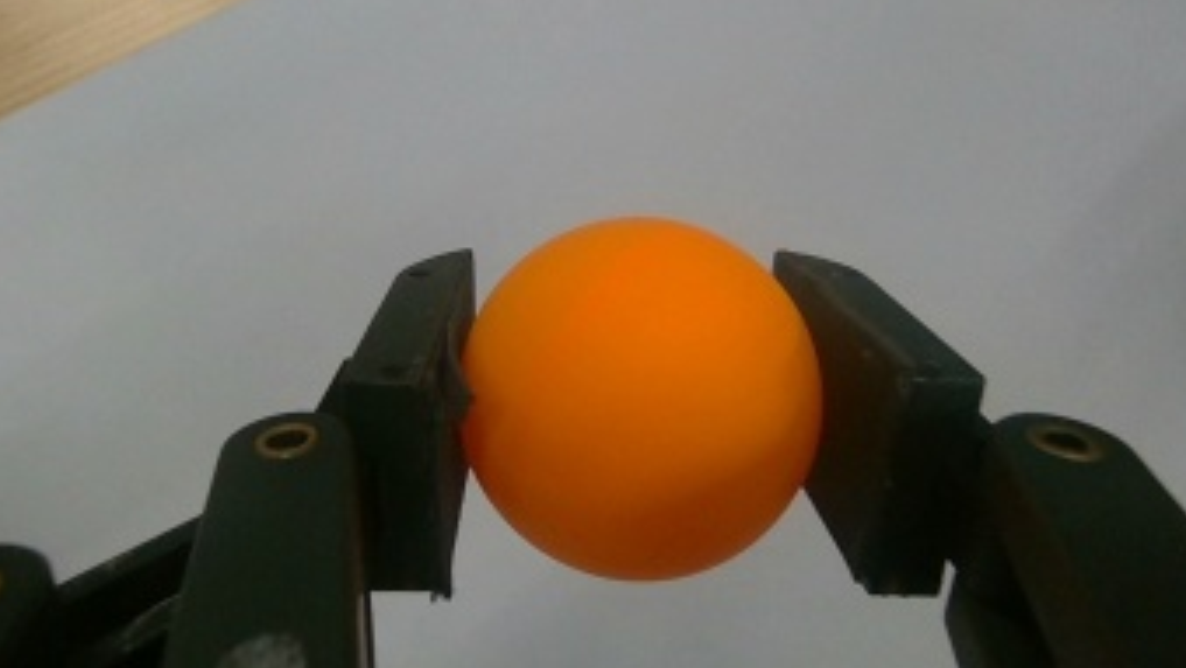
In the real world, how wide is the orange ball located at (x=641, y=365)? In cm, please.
3.9 cm.

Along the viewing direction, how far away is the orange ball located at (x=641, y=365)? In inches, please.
3.2 in.

